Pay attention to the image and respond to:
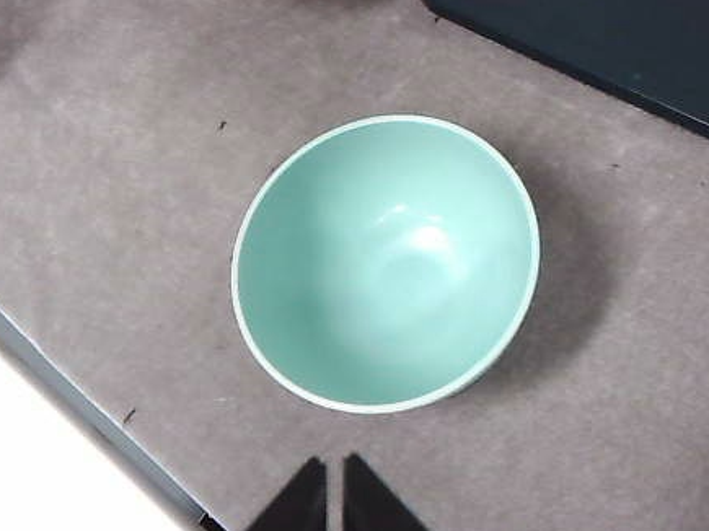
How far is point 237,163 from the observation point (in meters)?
0.383

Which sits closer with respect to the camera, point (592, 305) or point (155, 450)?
point (592, 305)

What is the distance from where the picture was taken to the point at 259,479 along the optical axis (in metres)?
0.321

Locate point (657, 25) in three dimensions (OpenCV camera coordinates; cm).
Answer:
(13.3, -10.5, 33.5)

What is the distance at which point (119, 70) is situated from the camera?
1.411 ft

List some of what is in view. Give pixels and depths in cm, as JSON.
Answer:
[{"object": "empty teal bowl", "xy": [383, 263], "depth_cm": 33.4}]

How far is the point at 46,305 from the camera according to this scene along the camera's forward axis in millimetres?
389

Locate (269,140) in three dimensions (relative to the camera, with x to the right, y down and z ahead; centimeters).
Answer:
(-4.4, -6.4, 38.2)

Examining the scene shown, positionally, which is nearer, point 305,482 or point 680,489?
point 305,482

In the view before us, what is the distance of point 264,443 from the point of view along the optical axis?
1.069ft

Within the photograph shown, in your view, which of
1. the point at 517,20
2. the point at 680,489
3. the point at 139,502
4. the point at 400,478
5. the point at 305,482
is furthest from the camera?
the point at 517,20

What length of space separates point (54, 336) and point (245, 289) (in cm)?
14.2

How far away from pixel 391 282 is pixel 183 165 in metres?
0.139

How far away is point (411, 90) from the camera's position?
0.366 meters

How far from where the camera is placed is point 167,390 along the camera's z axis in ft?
1.147

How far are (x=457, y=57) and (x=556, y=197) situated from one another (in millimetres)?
90

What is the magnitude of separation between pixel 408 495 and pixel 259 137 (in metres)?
0.196

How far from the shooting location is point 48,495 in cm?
34.9
